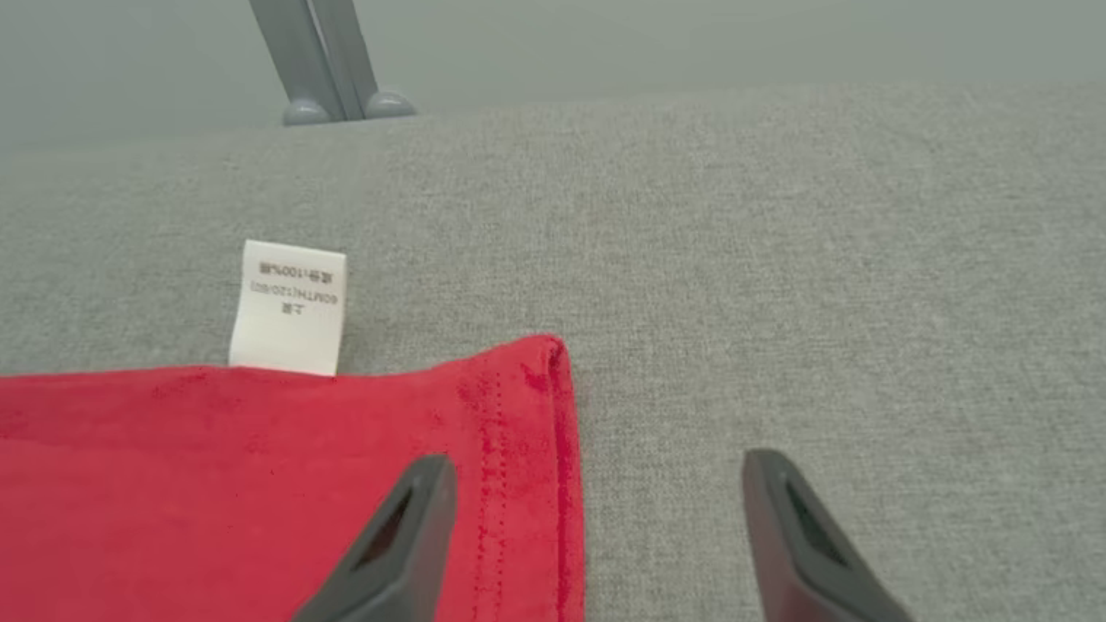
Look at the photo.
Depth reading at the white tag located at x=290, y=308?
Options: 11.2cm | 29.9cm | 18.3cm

18.3cm

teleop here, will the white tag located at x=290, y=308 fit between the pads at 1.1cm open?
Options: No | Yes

No

